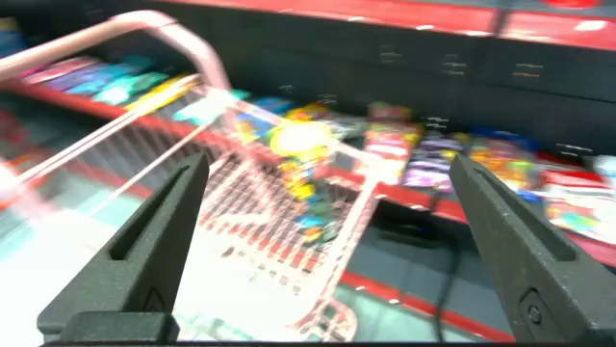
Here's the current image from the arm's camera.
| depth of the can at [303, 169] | 44.1cm. |
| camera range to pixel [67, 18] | 130.2cm. |
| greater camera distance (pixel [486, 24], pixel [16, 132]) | Pixel [16, 132]. |
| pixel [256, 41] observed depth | 101.3cm. |
